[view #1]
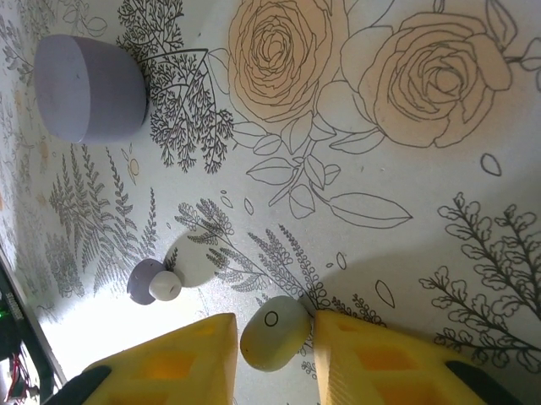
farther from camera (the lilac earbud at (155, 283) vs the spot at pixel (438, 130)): lilac earbud at (155, 283)
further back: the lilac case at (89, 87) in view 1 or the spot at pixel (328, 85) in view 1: lilac case at (89, 87) in view 1
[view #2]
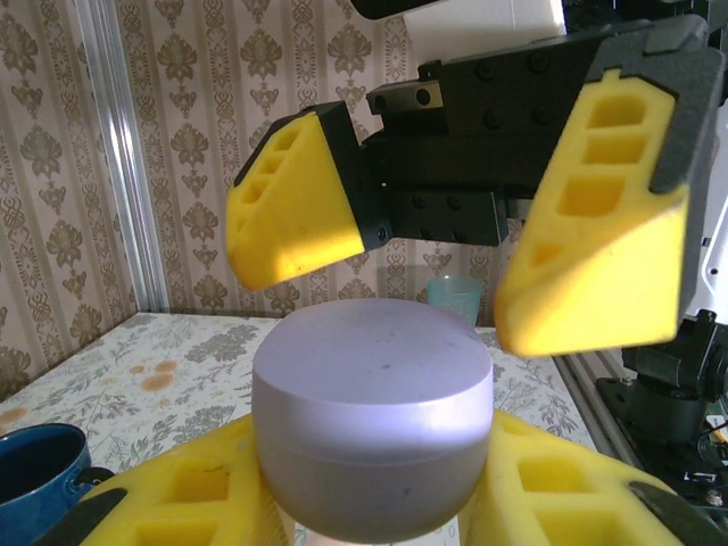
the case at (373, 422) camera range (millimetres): 55
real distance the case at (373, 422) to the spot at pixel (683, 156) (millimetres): 72
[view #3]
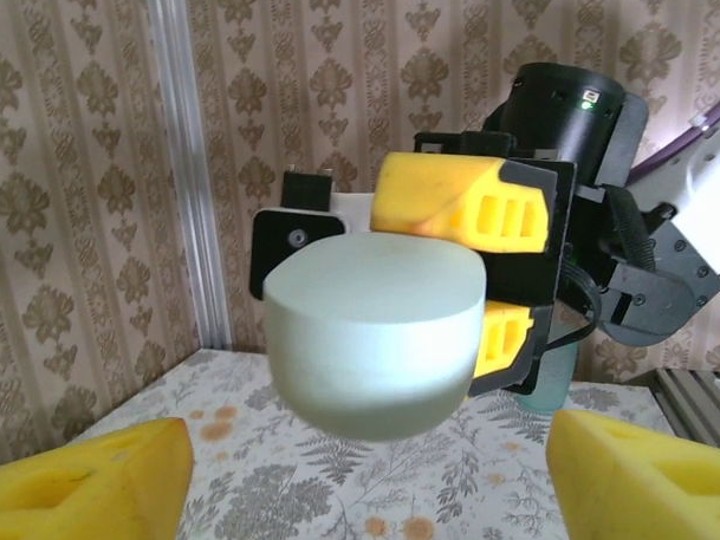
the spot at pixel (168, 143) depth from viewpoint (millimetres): 753
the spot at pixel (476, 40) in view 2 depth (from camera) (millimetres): 143
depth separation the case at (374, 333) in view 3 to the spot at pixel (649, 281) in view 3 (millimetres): 167
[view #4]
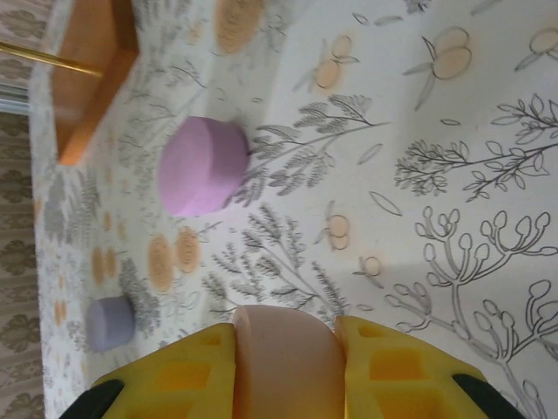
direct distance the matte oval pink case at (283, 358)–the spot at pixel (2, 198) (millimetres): 803
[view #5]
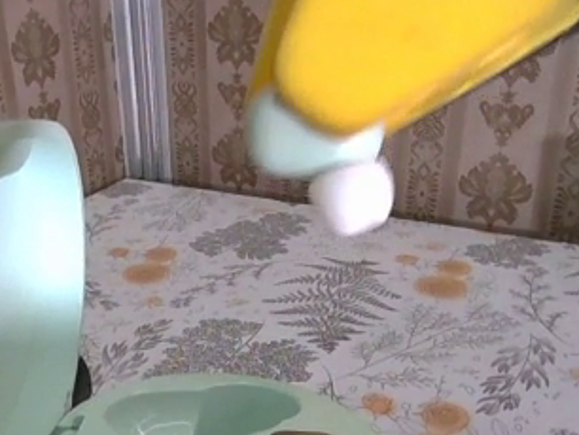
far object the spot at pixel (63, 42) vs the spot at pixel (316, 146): spot at pixel (63, 42)
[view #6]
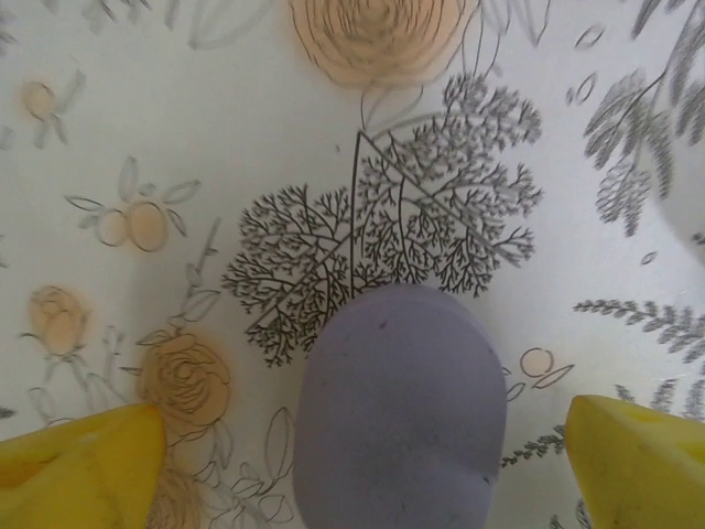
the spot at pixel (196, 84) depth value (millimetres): 103
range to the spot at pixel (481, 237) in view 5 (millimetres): 691
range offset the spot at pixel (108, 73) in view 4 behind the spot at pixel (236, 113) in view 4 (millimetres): 100
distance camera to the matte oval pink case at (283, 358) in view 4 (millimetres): 69
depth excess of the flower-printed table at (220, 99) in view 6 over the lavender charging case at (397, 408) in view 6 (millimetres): 23
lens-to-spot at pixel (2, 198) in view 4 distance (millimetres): 656
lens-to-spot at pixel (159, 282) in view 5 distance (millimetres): 593
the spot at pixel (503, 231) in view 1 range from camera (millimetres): 62
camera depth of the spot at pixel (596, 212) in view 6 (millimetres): 94
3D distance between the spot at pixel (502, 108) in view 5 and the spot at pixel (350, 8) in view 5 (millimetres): 656
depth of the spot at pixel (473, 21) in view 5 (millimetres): 95
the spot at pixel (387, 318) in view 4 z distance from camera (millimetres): 118
